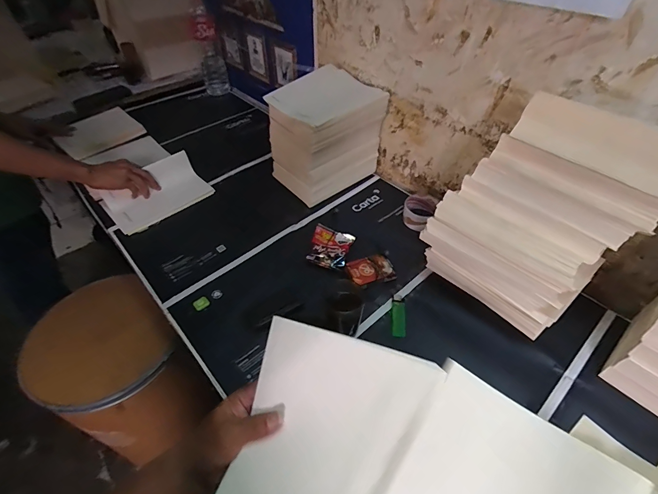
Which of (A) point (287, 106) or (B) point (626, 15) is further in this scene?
(A) point (287, 106)

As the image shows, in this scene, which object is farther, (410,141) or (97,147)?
(97,147)

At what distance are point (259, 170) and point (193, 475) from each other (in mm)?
773

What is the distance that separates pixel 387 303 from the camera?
655mm

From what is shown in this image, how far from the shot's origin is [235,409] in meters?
0.366

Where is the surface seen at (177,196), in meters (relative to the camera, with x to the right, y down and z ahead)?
(-0.397, -0.133, 0.918)

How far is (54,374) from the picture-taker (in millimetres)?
801

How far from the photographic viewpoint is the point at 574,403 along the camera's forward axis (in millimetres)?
525

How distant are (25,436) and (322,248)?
1.457m

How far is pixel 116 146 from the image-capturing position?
3.524ft

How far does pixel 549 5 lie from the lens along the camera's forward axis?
50.4 cm

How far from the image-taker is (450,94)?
686 mm

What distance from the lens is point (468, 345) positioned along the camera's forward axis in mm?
614

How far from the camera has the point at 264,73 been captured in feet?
3.717

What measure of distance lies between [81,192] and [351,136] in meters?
0.718

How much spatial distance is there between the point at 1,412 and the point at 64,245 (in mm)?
884

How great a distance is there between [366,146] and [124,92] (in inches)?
42.59

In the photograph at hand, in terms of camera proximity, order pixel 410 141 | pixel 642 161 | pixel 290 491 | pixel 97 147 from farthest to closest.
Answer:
pixel 97 147, pixel 410 141, pixel 642 161, pixel 290 491

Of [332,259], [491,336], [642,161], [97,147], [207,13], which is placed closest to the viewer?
[642,161]

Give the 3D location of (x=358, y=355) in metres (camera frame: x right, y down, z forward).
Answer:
(0.029, 0.105, 0.338)

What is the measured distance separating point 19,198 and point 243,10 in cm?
78.9

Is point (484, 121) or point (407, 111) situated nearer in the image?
point (484, 121)

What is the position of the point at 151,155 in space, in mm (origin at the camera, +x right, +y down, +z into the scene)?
(-578, -298, 1135)
